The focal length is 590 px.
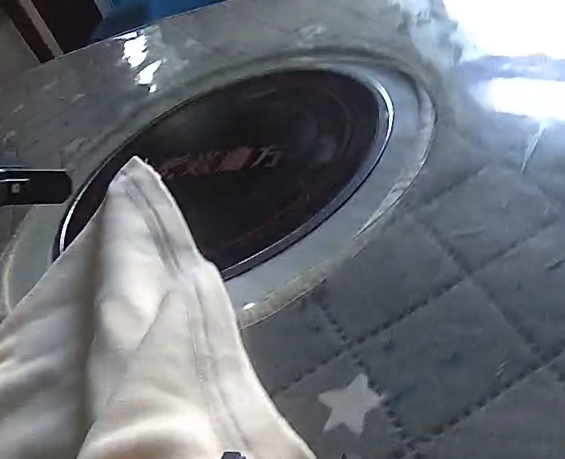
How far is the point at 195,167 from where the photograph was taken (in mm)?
385

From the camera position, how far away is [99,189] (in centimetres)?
42.2

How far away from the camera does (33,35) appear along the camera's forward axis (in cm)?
269.7

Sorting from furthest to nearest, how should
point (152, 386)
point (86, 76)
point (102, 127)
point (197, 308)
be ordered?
point (86, 76) → point (102, 127) → point (197, 308) → point (152, 386)

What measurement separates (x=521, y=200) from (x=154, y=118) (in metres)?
0.323

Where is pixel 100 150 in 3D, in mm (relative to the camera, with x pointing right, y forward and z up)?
(-151, 474, 69)

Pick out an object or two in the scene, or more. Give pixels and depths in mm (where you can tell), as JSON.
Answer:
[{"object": "cooktop", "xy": [273, 142], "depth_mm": 371}, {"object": "garment", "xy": [131, 348]}]

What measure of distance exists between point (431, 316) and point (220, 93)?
0.302 m

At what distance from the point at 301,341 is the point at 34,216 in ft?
0.960

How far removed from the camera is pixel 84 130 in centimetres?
52.9

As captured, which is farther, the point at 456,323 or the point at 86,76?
the point at 86,76

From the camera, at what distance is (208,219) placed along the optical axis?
331mm

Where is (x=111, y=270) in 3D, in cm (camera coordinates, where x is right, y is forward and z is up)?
(-8.4, 28.2, -1.9)

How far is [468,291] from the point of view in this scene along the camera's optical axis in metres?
0.218

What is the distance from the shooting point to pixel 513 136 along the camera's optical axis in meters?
0.282

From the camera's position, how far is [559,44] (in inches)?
13.27

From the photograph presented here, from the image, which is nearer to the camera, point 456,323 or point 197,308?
point 456,323

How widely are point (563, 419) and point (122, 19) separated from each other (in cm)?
159.4
